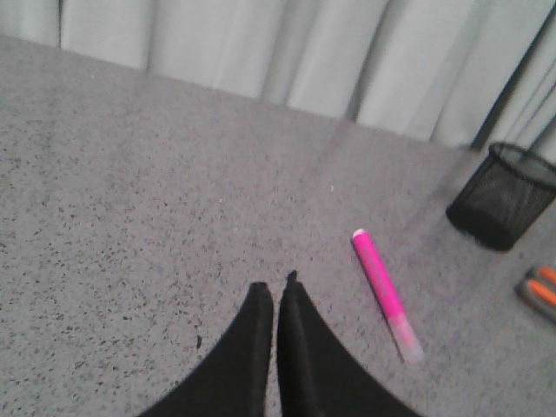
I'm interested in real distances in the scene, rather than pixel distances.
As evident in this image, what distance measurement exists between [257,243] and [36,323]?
6.68 inches

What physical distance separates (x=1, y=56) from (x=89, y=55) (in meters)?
0.099

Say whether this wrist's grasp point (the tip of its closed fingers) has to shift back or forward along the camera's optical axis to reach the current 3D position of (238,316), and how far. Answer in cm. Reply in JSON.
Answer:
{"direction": "back", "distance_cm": 2.5}

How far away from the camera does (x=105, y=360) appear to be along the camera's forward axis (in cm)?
24.8

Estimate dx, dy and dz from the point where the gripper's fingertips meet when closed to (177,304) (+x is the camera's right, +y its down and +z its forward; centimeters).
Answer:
(-6.8, 4.4, 17.6)

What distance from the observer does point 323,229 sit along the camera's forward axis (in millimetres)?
409

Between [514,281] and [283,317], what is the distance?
41.9 centimetres

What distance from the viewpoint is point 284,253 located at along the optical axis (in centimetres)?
36.6

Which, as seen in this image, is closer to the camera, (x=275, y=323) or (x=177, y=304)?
(x=275, y=323)

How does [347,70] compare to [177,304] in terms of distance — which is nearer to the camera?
[177,304]

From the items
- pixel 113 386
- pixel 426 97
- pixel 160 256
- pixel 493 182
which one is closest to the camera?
pixel 113 386

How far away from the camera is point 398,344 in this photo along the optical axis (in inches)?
12.61

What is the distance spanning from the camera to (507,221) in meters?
0.439

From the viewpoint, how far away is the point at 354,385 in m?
0.069

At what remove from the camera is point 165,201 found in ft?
1.219

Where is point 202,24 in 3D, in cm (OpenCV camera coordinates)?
(-9.8, -21.6, 55.9)

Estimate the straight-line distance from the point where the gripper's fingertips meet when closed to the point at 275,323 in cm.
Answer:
9.0

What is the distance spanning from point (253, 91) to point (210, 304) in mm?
372

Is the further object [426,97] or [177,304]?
[426,97]

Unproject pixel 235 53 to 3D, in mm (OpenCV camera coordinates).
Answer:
(-56, -180, 561)

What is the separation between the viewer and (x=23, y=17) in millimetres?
519

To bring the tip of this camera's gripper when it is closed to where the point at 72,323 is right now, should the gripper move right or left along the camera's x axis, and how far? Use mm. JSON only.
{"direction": "left", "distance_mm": 123}

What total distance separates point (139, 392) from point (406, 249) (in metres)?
0.280

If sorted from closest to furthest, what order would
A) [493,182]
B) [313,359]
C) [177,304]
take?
[313,359], [177,304], [493,182]

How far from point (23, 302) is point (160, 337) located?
84 millimetres

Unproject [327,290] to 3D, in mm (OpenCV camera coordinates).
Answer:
(39, 80, 347)

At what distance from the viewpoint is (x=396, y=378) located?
0.298 meters
